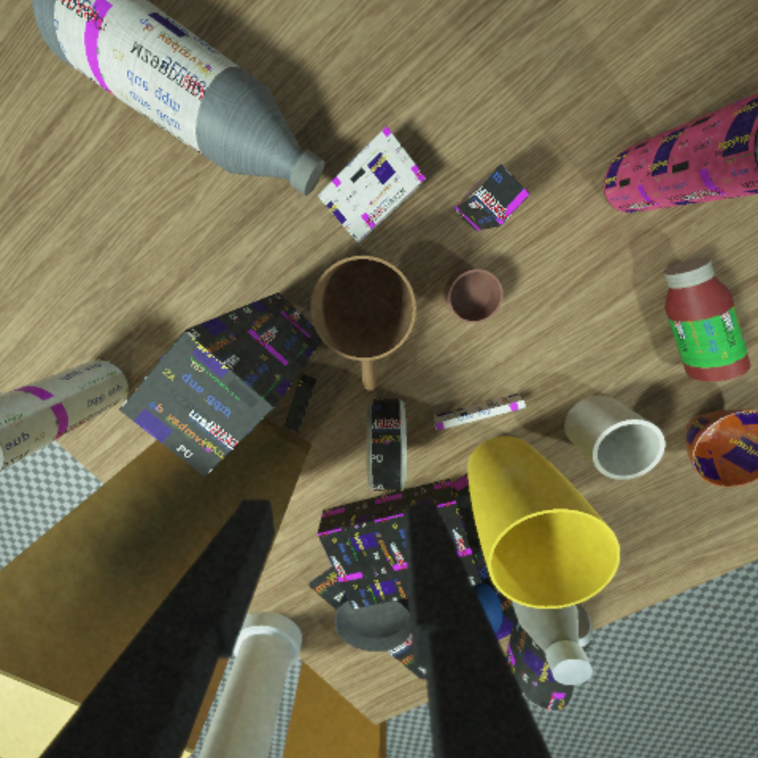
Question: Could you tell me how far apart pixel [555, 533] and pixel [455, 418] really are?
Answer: 14.1 cm.

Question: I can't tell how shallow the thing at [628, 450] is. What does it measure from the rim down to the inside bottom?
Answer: 4.9 cm.

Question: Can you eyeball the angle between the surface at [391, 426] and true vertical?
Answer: 39 degrees.

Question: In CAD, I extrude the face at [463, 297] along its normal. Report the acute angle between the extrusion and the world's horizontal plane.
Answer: 90 degrees.

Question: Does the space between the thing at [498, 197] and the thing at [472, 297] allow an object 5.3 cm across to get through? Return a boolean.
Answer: False

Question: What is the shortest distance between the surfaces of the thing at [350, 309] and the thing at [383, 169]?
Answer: 1.2 cm.

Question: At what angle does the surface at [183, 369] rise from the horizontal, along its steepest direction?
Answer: 0 degrees.

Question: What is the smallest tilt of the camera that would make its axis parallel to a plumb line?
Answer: 21 degrees.

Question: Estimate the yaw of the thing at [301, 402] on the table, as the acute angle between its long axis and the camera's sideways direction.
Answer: 69 degrees.

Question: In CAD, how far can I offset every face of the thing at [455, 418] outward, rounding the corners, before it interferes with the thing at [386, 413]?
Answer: 3.1 cm.

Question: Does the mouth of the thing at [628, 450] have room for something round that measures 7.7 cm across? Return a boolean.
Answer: False

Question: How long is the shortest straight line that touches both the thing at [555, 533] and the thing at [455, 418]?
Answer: 3.2 cm.

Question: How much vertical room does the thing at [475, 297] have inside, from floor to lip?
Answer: 2.7 cm.

